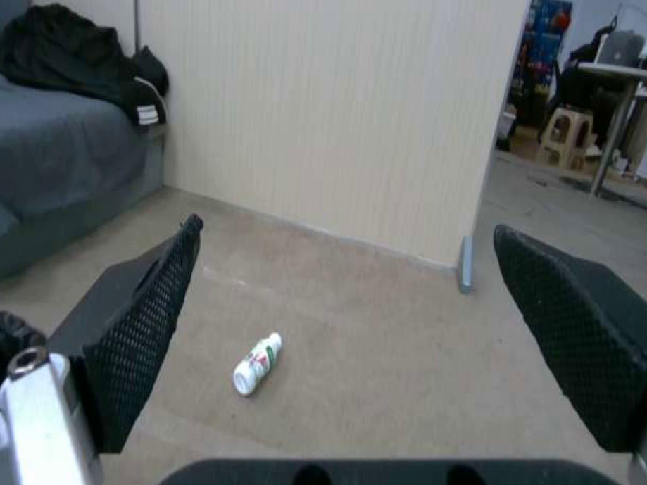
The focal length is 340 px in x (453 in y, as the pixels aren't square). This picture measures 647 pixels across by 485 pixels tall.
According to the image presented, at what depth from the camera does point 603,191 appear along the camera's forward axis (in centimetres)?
298.2

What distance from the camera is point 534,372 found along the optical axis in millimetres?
910

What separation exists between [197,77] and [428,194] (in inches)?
35.76

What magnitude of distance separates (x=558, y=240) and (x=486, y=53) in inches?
42.41

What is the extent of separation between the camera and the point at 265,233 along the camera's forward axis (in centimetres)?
127.4

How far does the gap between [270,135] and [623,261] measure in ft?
5.812

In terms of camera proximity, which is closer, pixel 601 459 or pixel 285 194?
pixel 601 459

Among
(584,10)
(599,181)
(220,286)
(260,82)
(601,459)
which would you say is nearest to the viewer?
(601,459)

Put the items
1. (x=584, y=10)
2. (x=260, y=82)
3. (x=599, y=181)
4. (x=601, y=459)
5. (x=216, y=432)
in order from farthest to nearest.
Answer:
(x=584, y=10), (x=599, y=181), (x=260, y=82), (x=601, y=459), (x=216, y=432)

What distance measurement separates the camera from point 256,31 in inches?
47.53

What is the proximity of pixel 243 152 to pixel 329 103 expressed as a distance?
14.18 inches

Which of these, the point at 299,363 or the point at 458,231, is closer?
the point at 299,363

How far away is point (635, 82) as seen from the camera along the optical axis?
2.681 meters

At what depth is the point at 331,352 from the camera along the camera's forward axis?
2.770 feet

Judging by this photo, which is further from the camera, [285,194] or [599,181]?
[599,181]

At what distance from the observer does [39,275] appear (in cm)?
87.9

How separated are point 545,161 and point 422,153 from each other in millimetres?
3374

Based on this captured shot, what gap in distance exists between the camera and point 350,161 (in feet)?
4.174

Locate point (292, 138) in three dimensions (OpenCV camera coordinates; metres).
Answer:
(-0.113, -0.288, 1.286)

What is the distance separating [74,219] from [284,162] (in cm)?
67.8

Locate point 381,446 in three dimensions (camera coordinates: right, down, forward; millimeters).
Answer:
(112, 293, 664)

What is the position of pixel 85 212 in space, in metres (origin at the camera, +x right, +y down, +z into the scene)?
(-0.713, -0.068, 1.036)

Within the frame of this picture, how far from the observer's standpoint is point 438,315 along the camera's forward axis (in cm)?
104.8
